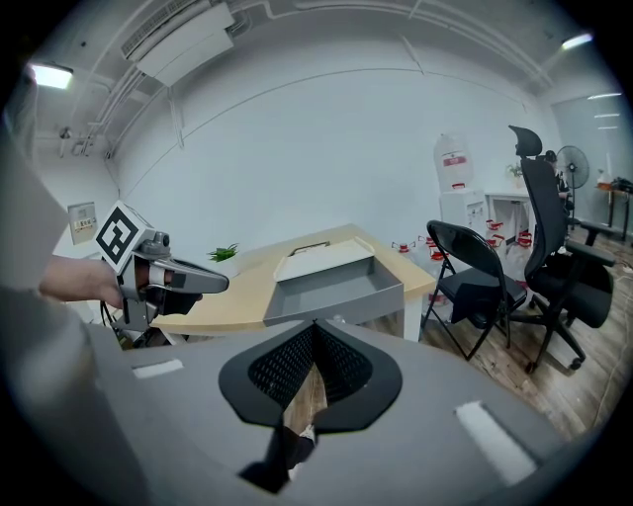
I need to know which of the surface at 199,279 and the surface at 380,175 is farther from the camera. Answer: The surface at 380,175.
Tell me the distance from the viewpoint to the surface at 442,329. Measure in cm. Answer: About 77.6cm.
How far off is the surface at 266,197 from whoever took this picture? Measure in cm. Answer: About 115.2cm.
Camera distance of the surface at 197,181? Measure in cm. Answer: About 111.2cm.
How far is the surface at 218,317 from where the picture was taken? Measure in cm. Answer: About 35.7cm.
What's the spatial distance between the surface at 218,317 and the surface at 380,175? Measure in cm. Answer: About 133.1cm.
